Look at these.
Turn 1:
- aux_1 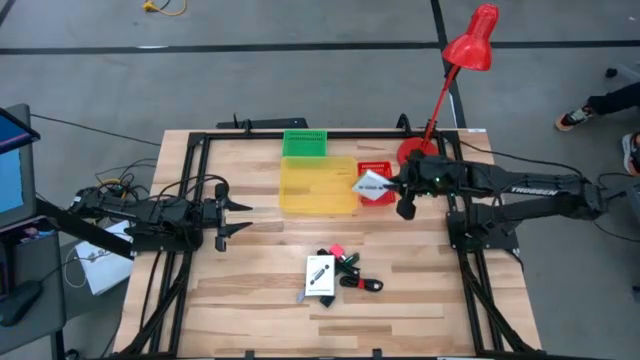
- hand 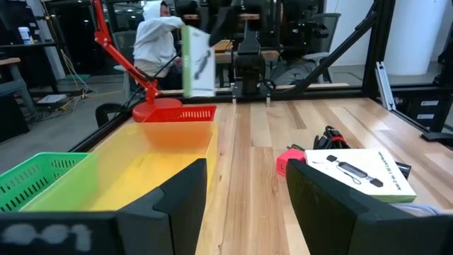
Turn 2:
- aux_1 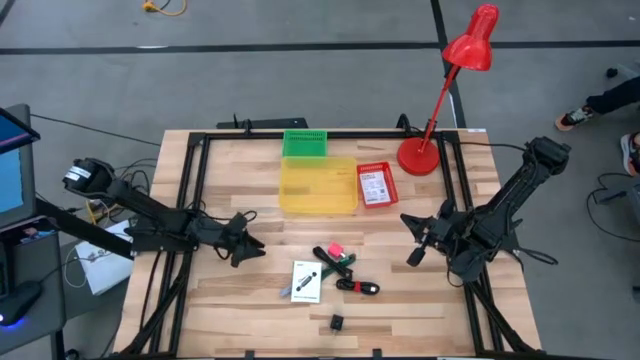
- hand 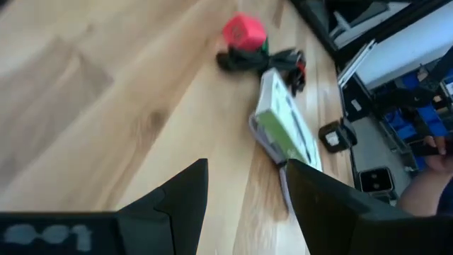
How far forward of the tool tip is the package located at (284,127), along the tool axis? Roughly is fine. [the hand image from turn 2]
~9 cm
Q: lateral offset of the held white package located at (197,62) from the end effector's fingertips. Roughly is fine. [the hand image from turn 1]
left by 6 cm
